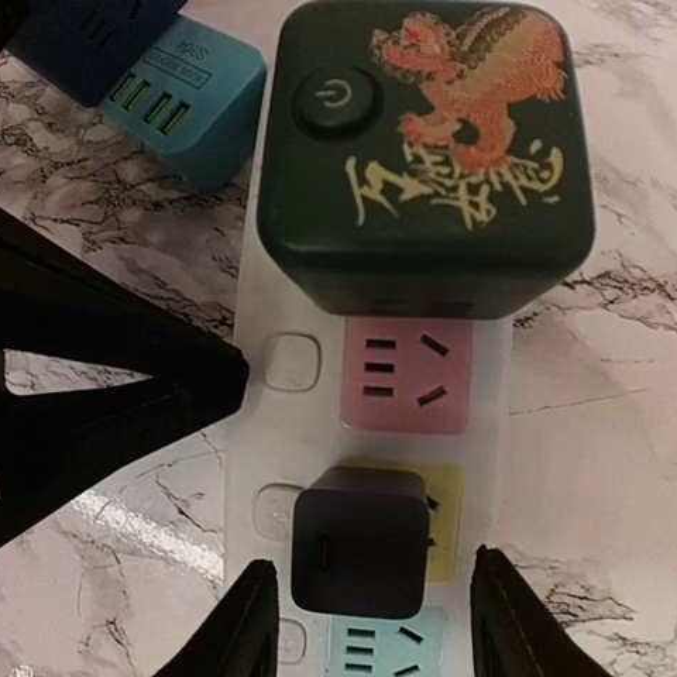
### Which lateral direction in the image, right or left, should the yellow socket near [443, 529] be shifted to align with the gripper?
left

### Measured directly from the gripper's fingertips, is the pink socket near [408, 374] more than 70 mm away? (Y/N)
N

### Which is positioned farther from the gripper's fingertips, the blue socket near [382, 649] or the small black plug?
blue socket

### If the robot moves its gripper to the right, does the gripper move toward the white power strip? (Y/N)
N

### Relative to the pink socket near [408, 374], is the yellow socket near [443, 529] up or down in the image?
down

